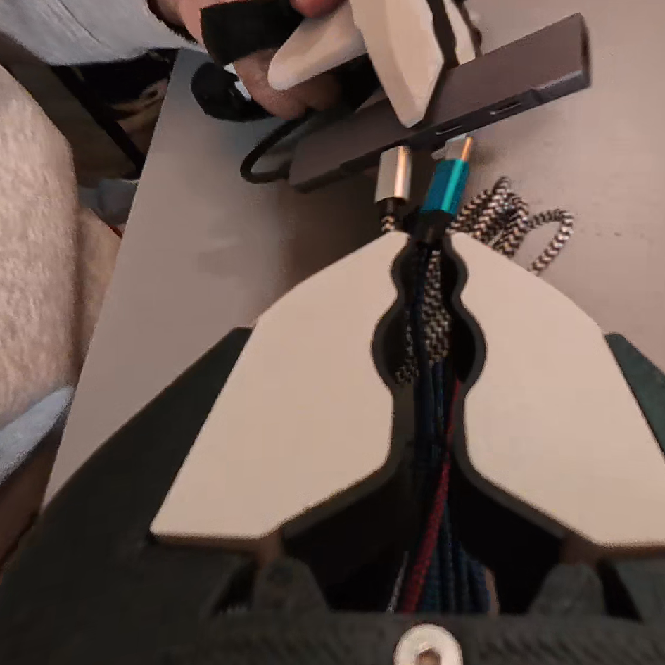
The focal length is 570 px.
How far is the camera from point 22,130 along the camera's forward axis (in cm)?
30.2

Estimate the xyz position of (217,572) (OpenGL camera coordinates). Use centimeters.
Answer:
(-1.1, -2.5, -6.7)

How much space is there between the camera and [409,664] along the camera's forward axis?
55mm

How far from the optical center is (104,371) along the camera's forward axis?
24.8 centimetres

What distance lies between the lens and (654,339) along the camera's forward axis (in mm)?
189

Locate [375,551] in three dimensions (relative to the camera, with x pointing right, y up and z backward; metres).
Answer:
(0.007, -0.028, -0.079)

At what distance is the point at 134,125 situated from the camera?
1.442 meters

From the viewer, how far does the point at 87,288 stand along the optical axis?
11.99 inches

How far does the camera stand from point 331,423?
0.269 feet

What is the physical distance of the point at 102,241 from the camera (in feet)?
1.045

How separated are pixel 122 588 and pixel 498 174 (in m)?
0.217

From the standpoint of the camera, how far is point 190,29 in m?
0.264

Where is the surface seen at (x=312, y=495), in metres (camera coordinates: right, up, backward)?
(-0.001, -0.019, -0.073)
